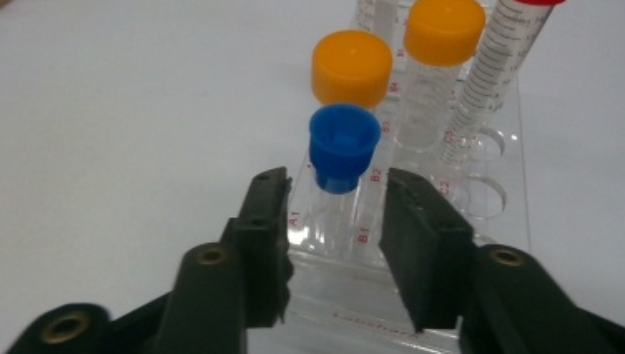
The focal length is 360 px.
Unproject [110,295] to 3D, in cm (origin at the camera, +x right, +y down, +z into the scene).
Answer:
(-10.3, 6.0, 17.9)

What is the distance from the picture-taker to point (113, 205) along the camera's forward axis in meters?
0.210

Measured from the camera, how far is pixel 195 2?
331 mm

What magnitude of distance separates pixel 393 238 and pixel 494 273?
0.096 ft

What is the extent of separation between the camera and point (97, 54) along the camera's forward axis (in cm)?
29.2

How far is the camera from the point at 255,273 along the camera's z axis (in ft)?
0.243

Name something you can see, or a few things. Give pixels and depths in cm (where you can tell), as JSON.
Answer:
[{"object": "clear rack", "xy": [363, 291]}, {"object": "blue-capped tube", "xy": [344, 147], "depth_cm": 8.1}]

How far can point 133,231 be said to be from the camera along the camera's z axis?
0.654 feet

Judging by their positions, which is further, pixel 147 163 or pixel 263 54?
pixel 263 54

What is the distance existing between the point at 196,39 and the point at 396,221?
271 mm

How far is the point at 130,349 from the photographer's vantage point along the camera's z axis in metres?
0.061

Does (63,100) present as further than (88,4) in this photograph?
No

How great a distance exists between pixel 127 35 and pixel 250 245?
306 millimetres

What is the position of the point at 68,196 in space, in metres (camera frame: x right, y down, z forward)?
(-0.148, 0.012, 0.214)

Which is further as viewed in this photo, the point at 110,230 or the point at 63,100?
the point at 63,100

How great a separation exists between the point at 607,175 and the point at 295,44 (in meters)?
0.225

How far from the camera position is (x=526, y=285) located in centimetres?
6.2

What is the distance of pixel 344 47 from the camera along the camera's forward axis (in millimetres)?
93
